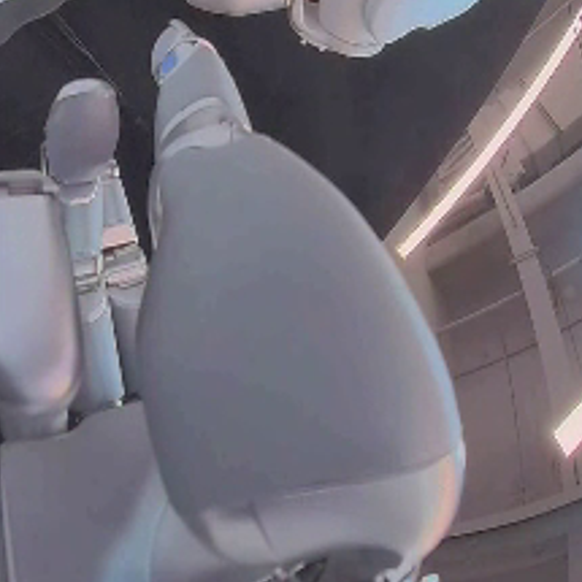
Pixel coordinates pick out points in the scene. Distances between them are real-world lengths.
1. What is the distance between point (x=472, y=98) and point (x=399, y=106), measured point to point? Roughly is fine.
32 cm
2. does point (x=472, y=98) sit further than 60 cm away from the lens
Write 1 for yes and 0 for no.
1
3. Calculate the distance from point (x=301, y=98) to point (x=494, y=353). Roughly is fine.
239 cm
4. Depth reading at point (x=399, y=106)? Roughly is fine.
117 cm
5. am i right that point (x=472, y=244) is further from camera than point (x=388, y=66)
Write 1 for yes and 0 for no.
1
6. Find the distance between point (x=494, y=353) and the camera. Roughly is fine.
270 cm
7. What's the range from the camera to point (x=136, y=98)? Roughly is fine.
74 cm
